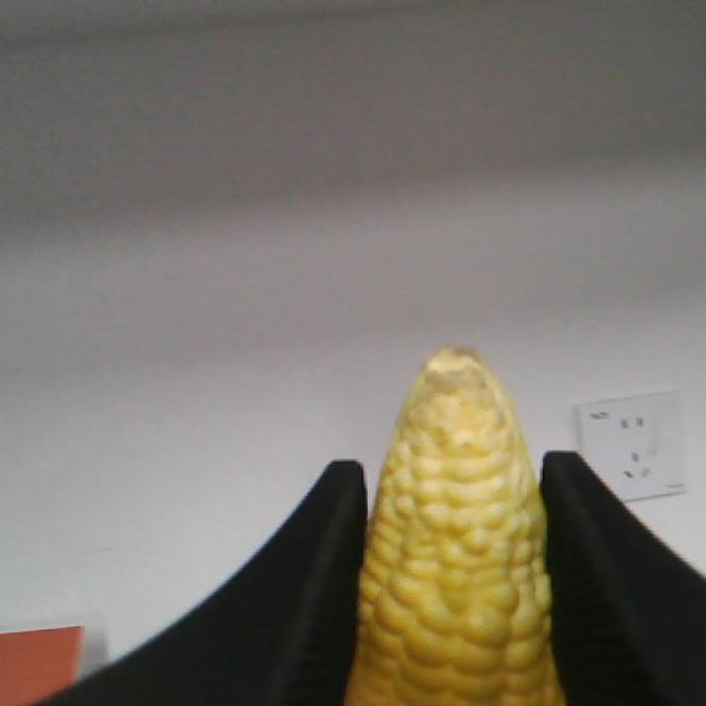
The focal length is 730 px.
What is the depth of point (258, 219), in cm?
59.4
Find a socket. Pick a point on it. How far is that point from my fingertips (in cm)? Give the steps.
Where the fingertips would meet: at (454, 498), depth ≈ 12.0 cm
Socket: at (630, 443), depth ≈ 61.2 cm
Forward = object depth − fingertip depth = 61.2 − 12.0 = 49.2 cm
Right of the fingertips ≈ 14.8 cm
Down from the fingertips ≈ 7.7 cm
Distance = √(forward² + right² + down²) = √(49.2² + 14.8² + 7.7²) = 52.0 cm
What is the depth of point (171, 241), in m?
0.588
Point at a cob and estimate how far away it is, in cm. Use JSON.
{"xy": [455, 559], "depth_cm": 9.0}
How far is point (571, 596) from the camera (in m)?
0.077
